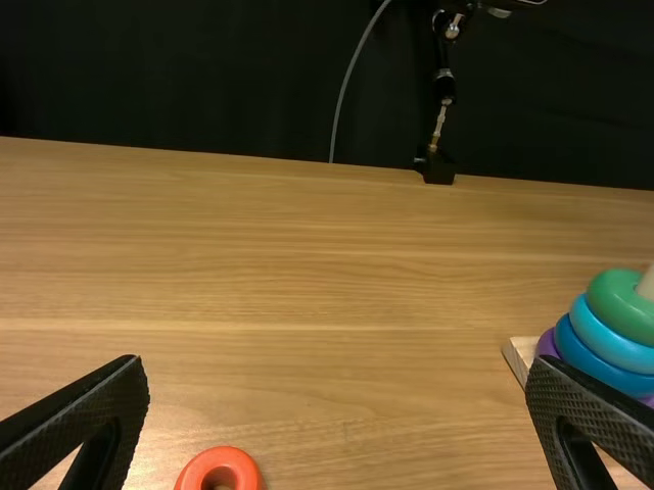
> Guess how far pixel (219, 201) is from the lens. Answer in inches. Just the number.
18.5
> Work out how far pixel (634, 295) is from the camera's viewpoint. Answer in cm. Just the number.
23.5
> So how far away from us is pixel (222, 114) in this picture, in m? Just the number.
0.625
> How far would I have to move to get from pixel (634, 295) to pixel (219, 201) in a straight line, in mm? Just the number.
397
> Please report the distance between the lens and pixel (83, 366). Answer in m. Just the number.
0.258
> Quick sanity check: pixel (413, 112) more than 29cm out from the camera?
yep
